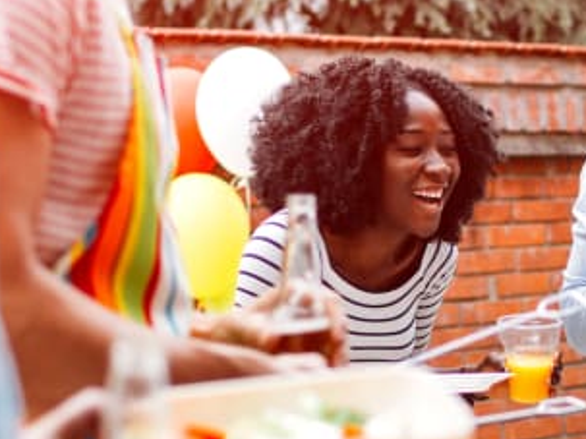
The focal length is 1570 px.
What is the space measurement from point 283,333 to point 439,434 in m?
0.57

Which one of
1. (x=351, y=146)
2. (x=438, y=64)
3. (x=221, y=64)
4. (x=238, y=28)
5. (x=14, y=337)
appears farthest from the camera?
(x=238, y=28)

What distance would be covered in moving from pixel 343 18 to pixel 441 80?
220 inches

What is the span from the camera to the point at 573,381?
6349 mm

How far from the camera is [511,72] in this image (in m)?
6.17

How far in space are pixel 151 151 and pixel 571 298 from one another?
1980 mm

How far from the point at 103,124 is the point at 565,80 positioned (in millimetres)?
4970

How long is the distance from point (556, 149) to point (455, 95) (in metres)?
2.34

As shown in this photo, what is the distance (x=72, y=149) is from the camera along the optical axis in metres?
1.55

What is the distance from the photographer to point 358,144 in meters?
3.74

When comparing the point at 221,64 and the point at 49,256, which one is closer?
the point at 49,256

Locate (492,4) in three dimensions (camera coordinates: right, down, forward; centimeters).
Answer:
(122, -131, 956)

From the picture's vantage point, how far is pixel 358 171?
3659mm

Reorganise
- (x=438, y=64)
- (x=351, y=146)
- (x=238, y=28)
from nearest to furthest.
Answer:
(x=351, y=146) < (x=438, y=64) < (x=238, y=28)

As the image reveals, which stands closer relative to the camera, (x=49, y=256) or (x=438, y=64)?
(x=49, y=256)

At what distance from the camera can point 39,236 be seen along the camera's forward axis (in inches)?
61.4

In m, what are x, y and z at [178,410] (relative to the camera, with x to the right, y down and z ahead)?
(-0.09, 0.16, 1.30)

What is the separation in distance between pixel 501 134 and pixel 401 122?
7.71 ft

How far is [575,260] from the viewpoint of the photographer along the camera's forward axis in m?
3.58

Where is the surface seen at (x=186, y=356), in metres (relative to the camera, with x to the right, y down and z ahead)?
(-0.10, 0.14, 1.57)

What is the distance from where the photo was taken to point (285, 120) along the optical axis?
13.0 feet

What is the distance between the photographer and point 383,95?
3.83m
